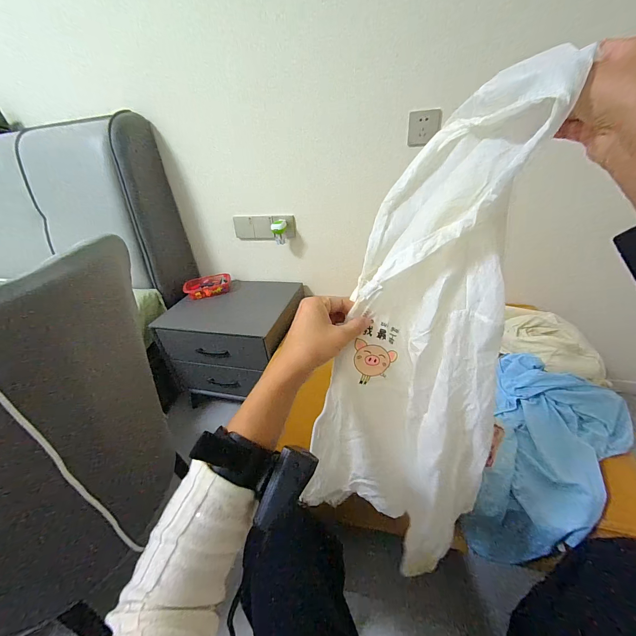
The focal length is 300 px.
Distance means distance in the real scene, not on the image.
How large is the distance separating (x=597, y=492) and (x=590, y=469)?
3.6 cm

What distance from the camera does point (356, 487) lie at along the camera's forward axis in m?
0.501

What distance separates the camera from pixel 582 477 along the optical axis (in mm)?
525

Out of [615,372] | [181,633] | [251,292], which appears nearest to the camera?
[181,633]

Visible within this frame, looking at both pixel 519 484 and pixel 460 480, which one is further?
pixel 519 484

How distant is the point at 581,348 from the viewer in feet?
2.413

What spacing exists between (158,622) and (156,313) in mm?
1055

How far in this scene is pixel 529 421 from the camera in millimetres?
641

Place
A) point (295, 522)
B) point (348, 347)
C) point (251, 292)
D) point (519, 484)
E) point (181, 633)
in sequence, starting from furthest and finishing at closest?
point (251, 292), point (519, 484), point (295, 522), point (348, 347), point (181, 633)

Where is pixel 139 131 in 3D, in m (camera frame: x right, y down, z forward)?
(-0.618, -0.645, 1.028)

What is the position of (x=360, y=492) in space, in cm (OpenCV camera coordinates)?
(7.1, 29.6, 50.4)

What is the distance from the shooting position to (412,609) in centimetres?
67.9

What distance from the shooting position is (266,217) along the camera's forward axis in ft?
3.741

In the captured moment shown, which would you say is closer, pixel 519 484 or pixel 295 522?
pixel 295 522

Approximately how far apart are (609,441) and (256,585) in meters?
0.698

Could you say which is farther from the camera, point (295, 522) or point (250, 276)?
point (250, 276)

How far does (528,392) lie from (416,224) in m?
0.605

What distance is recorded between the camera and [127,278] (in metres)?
0.504

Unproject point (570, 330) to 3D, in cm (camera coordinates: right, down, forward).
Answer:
(65.7, 3.3, 77.2)

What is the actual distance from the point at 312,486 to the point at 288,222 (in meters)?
0.909

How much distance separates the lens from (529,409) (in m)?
0.664

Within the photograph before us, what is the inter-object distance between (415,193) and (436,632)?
89.1 cm

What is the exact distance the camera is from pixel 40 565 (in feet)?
1.800
